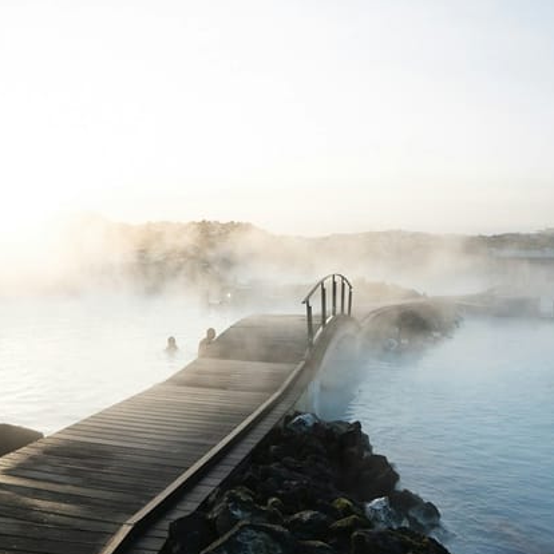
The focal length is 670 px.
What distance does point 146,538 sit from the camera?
15.7 feet

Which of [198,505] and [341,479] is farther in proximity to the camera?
[341,479]

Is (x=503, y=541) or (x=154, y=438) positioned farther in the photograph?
(x=503, y=541)

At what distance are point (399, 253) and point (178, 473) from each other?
64.2 meters

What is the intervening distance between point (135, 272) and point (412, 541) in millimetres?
46099

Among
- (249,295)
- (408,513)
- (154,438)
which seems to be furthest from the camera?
(249,295)

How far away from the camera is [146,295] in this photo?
4405cm

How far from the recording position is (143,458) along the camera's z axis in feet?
21.8

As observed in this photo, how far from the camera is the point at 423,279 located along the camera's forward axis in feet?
189

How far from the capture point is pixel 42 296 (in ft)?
139

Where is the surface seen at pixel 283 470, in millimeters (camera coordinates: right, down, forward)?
(59, 2005, 6972)

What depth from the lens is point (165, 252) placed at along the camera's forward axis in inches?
2225

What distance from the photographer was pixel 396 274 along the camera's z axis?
58.1 m

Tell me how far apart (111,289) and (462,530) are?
129 ft

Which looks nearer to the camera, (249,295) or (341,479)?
(341,479)

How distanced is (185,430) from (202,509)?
2280 millimetres

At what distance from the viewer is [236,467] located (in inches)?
260

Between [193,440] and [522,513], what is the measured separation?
558cm

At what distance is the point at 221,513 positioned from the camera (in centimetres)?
498

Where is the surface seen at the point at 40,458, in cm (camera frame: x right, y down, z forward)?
(-230, 176, 645)

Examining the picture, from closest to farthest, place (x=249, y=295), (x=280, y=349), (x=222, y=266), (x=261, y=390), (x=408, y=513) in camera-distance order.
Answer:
(x=408, y=513) → (x=261, y=390) → (x=280, y=349) → (x=249, y=295) → (x=222, y=266)

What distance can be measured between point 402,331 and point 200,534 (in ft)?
69.0

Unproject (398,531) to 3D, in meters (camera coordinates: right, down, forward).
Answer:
(1.06, 2.25, 5.97)
